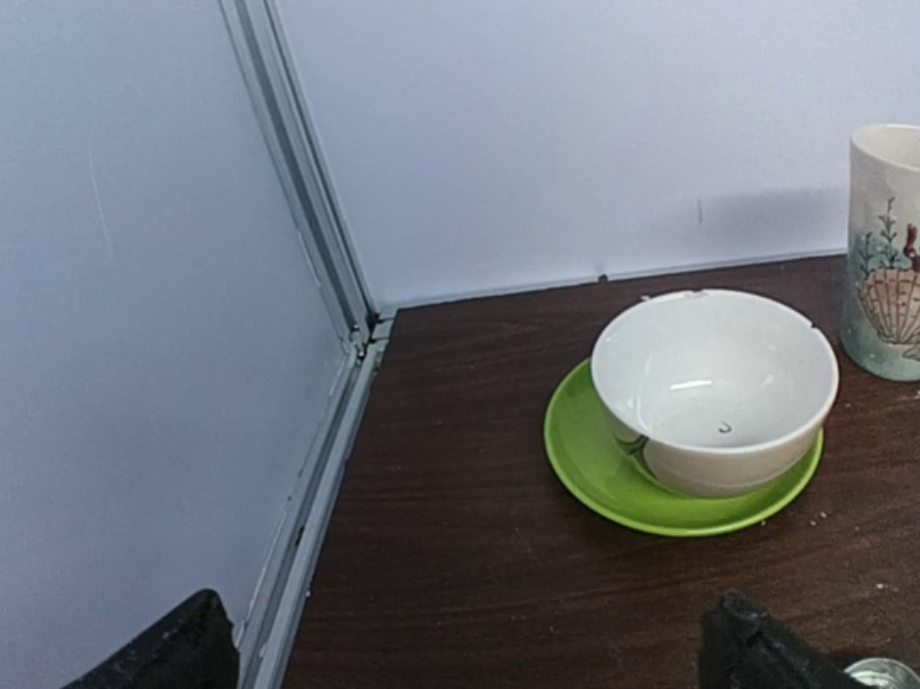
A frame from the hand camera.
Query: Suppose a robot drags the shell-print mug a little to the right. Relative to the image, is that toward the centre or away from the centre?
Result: away from the centre
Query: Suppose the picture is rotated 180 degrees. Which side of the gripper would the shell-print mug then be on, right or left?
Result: left
